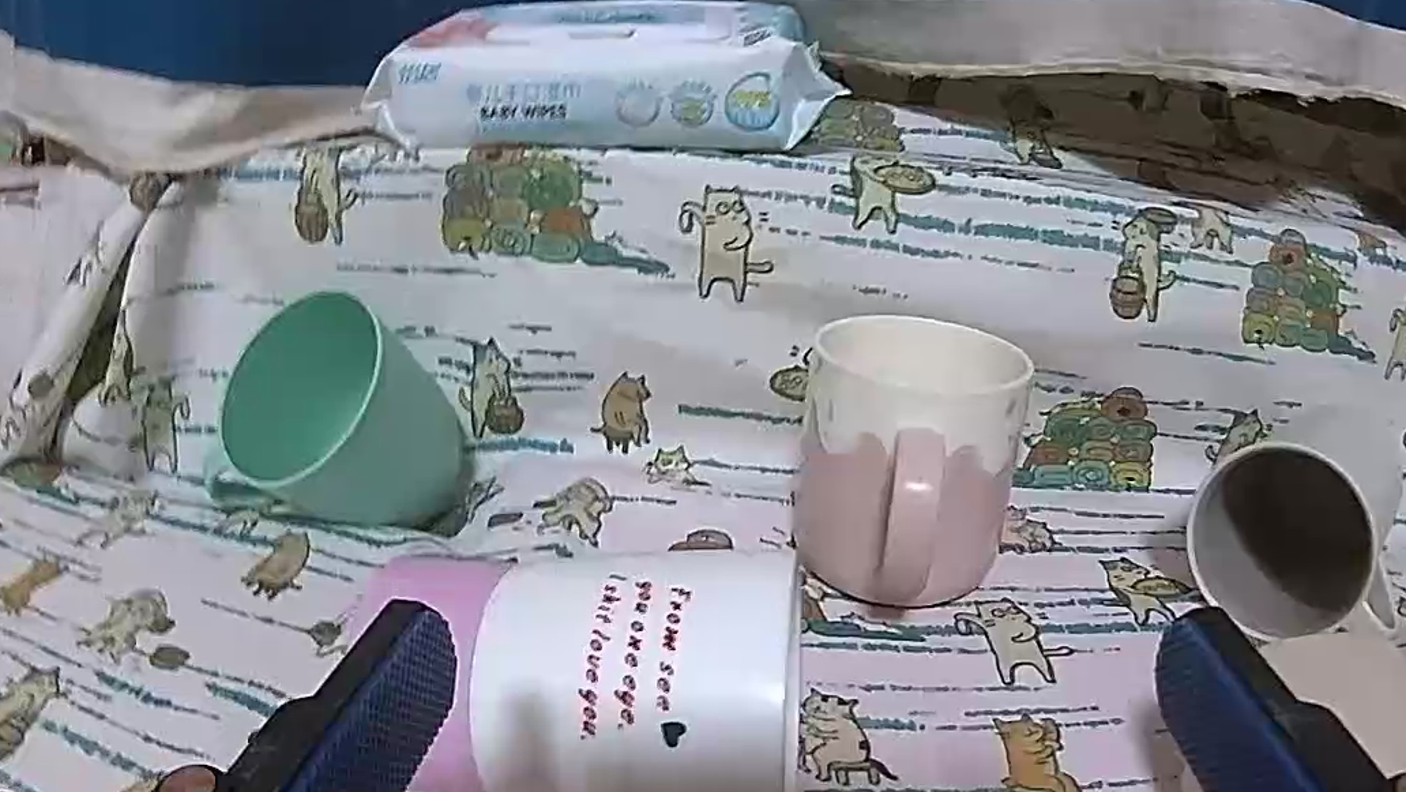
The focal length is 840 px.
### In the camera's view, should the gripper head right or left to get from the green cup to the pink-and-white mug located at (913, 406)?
right

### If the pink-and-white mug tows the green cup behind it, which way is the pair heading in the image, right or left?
right

